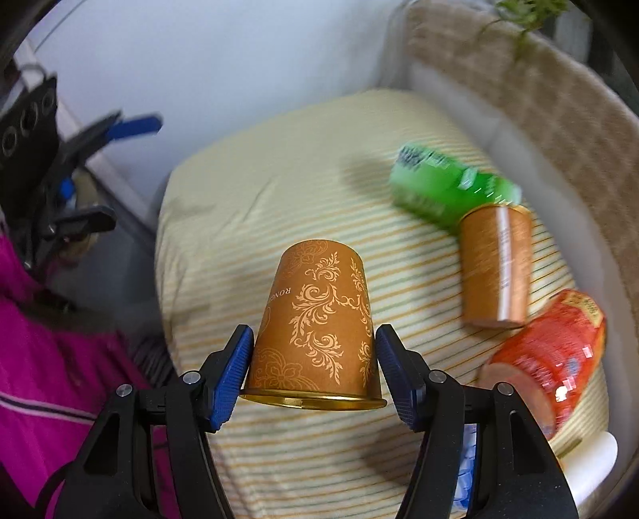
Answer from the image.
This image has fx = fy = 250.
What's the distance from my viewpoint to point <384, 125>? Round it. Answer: 28 centimeters
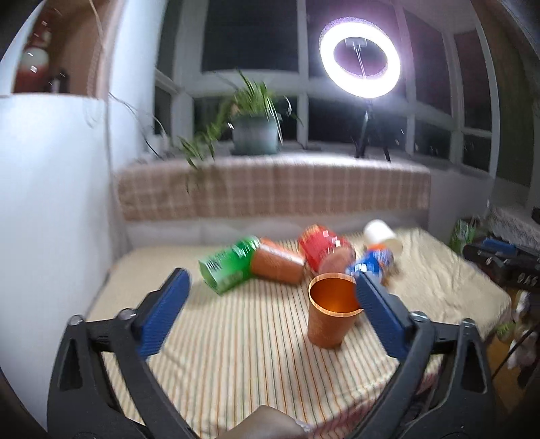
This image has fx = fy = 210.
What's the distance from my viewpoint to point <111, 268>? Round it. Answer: 37 centimeters
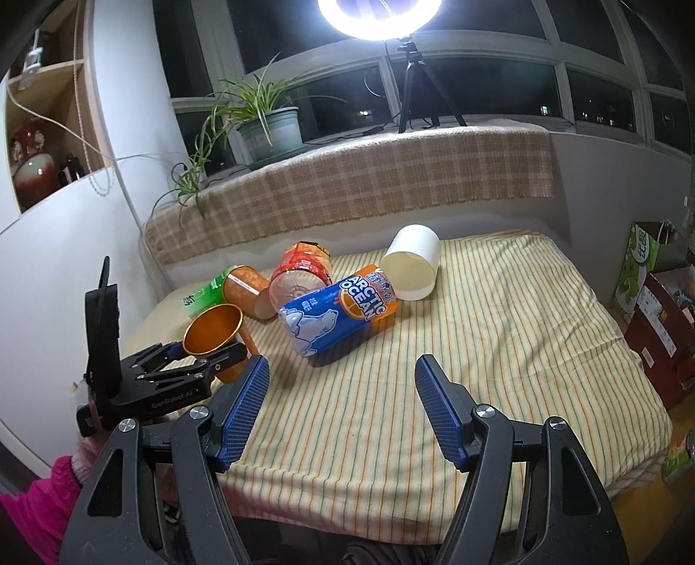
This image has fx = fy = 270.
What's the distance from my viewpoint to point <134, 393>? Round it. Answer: 14 centimeters
